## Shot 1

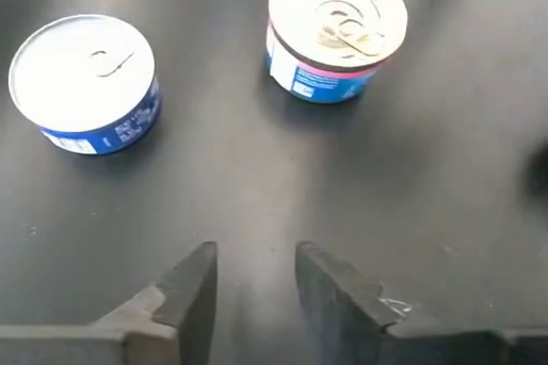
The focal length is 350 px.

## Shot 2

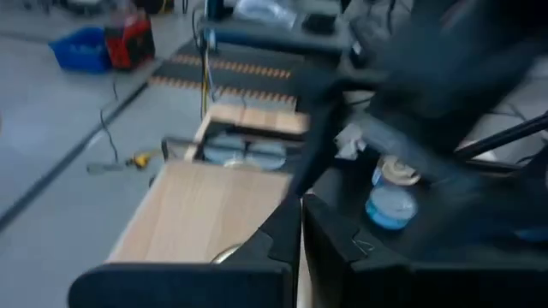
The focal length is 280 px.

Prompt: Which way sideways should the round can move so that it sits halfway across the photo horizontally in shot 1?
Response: right

